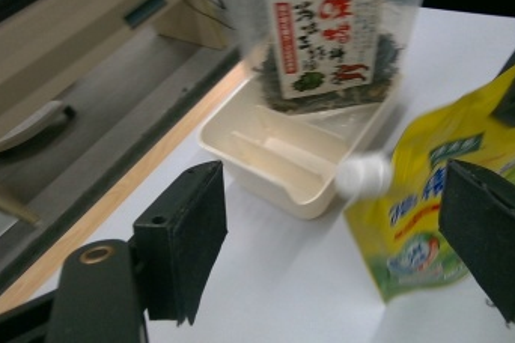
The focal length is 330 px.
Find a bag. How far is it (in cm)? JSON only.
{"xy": [323, 45], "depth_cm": 31.6}
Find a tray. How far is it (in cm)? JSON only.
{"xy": [282, 158], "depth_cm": 34.1}
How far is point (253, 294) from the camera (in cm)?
32.4
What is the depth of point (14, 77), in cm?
108.4
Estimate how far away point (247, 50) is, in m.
0.319
